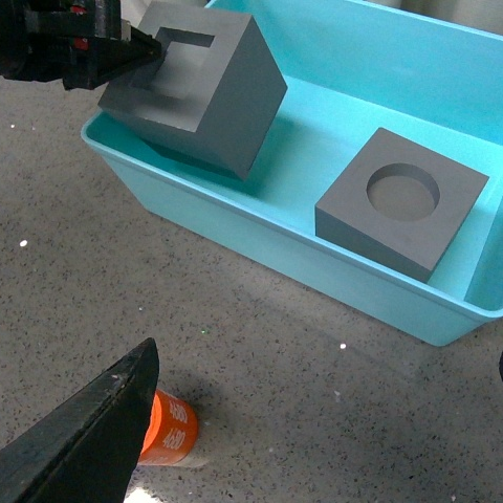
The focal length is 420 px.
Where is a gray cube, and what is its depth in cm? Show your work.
Position in the image: (396, 206)
Opposite edges: (339, 177), (457, 230)
Size in the image = √((457 − 339)² + (230 − 177)²) = 129 px
True size ≈ 8.9 cm
Depth = focal length × true size / size in the image = 420 × 8.9 / 129 = 29.0 cm
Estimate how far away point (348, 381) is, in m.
0.313
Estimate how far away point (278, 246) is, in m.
0.300
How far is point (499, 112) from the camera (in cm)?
37.9
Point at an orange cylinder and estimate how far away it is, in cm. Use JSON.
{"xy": [171, 437], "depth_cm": 25.0}
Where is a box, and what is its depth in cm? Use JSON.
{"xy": [366, 67], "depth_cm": 41.2}
